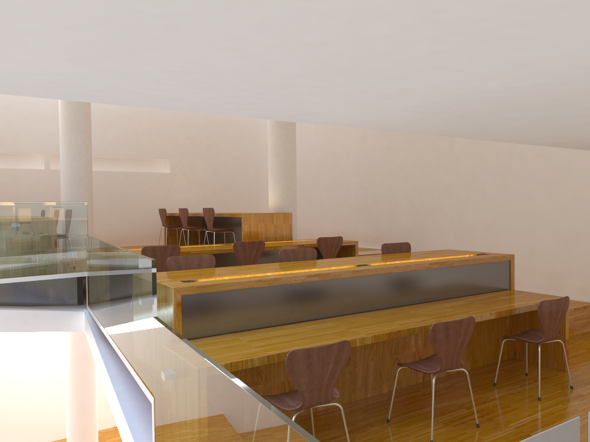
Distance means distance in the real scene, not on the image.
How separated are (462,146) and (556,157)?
1312 mm

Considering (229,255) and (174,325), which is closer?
(174,325)

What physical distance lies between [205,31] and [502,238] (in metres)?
6.38

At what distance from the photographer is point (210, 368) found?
1978mm

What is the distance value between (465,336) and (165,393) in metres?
1.76

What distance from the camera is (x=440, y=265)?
4.09 meters

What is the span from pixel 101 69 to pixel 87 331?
5.15 metres

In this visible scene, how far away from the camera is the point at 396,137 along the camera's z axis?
7822 millimetres

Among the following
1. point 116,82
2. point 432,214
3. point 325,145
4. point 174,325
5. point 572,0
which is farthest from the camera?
point 325,145

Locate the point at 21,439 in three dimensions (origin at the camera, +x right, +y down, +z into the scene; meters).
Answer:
(-4.59, 3.67, 8.56)

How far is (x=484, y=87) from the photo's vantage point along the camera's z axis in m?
0.81

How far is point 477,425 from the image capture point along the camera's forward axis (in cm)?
313

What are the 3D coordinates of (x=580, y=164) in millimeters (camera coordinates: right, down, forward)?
(3071, -604, 5495)

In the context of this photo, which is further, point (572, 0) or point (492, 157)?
point (492, 157)

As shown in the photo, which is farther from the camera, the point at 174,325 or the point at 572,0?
the point at 174,325

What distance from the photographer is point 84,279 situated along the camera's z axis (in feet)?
23.4

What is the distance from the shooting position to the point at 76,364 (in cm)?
725

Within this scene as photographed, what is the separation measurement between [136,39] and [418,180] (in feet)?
23.6

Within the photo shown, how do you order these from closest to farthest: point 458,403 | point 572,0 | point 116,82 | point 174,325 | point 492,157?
point 572,0 → point 116,82 → point 174,325 → point 458,403 → point 492,157

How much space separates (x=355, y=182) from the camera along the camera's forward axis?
8665mm

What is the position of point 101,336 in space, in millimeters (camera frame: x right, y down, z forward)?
(-1831, 1099, 4839)

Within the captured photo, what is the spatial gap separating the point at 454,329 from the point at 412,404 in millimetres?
818

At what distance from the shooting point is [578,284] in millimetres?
5544
